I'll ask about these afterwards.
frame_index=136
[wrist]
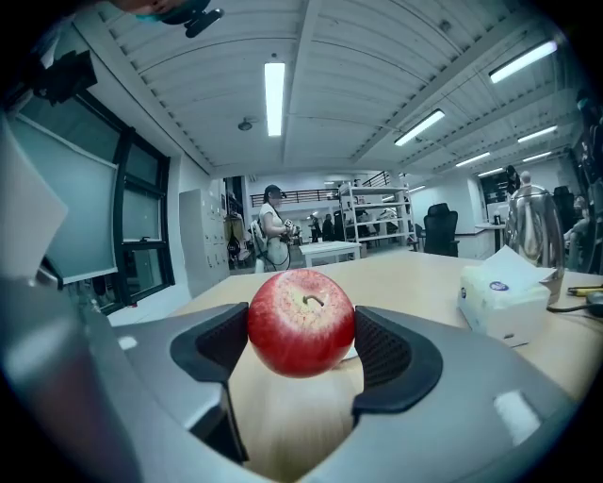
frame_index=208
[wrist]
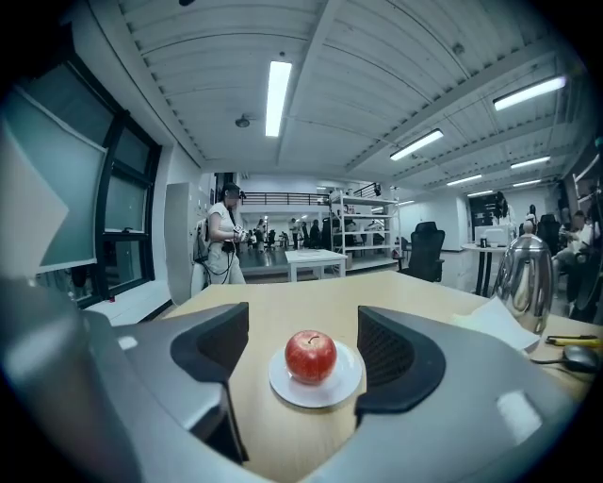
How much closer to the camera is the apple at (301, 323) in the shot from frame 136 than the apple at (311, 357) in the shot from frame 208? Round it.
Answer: 8 cm.
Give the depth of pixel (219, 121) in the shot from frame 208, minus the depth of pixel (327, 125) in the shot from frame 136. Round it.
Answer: -50 cm.
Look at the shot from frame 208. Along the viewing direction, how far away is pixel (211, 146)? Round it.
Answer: 233 cm.
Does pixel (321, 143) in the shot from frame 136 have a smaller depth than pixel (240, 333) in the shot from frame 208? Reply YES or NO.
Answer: NO.
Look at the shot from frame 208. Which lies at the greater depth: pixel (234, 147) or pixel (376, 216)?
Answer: Pixel (376, 216).
